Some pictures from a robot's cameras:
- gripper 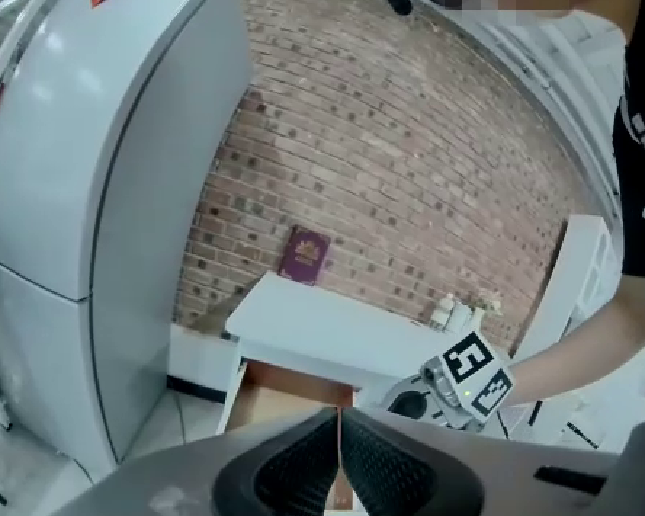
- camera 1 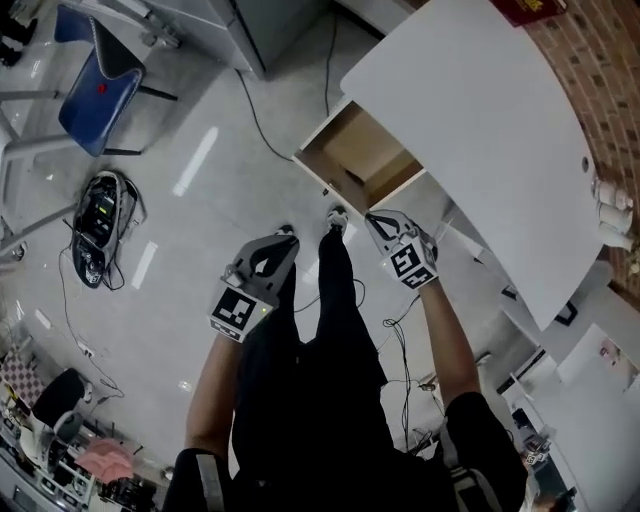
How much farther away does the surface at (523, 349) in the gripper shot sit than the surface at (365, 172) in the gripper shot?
The surface at (523, 349) in the gripper shot is farther by 7.0 inches.

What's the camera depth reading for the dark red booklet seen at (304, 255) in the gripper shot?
It's roughly 35.5 inches from the lens.

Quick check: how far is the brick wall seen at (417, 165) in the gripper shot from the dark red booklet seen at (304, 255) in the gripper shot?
It's about 26.6 inches.

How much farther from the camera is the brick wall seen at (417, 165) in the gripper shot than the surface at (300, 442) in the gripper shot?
My estimate is 36.0 inches.

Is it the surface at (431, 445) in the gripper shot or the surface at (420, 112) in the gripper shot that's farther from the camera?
The more distant is the surface at (420, 112) in the gripper shot.

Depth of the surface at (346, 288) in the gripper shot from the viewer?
Looks like 39.1 inches.

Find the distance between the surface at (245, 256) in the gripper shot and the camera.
It's about 36.1 inches away.

